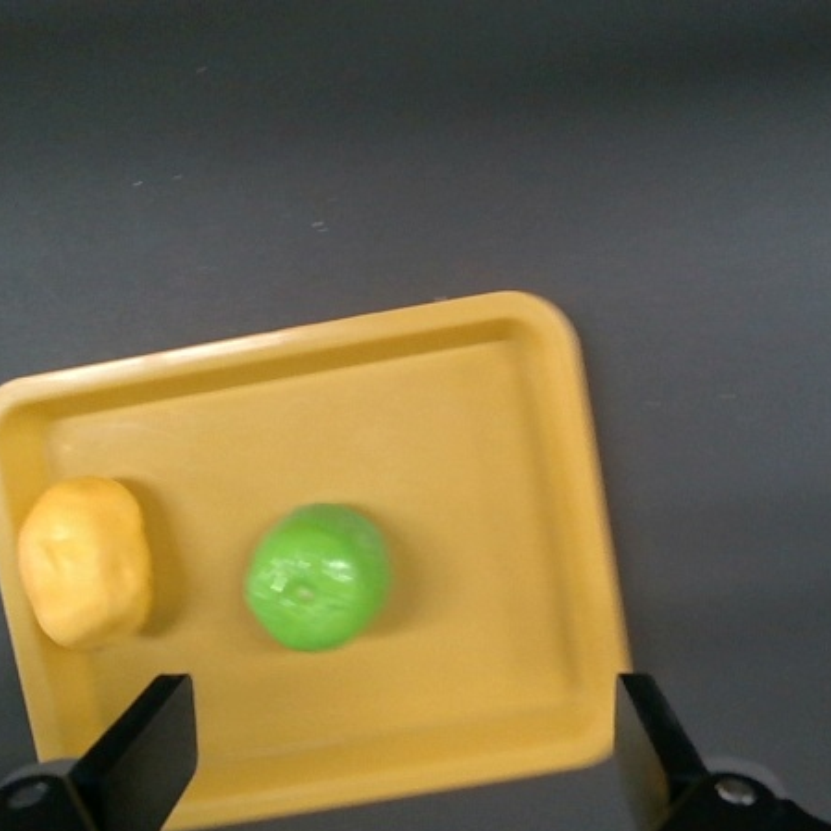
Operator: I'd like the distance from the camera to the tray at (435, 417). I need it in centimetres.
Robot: 41 centimetres.
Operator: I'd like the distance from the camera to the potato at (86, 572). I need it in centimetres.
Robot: 35 centimetres.
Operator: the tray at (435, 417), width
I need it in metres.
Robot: 0.32 metres.
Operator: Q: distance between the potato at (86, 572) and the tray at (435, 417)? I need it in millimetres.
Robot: 199 millimetres.
